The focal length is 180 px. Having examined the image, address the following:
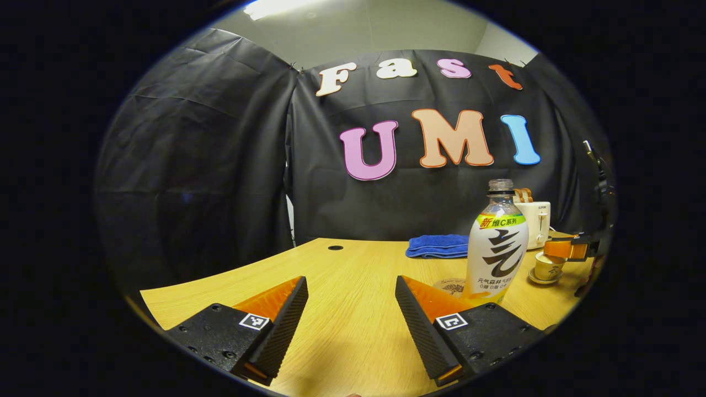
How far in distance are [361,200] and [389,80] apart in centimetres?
86.8

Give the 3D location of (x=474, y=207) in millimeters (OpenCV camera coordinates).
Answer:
(570, 29, 708)

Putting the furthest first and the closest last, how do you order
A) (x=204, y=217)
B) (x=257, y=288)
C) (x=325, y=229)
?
(x=325, y=229)
(x=204, y=217)
(x=257, y=288)

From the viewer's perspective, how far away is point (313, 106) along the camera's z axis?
3.342 feet

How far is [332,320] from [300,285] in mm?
155

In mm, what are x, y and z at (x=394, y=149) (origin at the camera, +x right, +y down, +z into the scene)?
(201, -302, 842)

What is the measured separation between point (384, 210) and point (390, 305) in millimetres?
664

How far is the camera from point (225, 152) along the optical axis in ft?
2.174

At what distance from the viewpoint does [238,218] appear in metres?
0.730

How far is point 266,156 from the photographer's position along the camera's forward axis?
883mm

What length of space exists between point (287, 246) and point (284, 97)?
3.779 feet

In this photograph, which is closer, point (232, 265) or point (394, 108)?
point (232, 265)

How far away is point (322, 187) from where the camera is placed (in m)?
0.976

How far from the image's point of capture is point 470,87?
0.640 meters

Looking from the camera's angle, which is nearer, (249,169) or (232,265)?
(232,265)

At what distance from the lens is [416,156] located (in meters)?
0.802

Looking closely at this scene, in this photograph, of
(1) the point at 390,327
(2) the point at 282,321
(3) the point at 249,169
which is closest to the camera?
(2) the point at 282,321

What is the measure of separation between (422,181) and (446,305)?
0.785 meters

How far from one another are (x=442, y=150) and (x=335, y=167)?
586 millimetres

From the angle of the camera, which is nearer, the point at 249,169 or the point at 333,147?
the point at 249,169

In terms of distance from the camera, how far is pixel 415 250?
1.722ft

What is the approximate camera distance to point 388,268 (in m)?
0.418

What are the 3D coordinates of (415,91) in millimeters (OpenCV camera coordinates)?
(339, -706, 770)
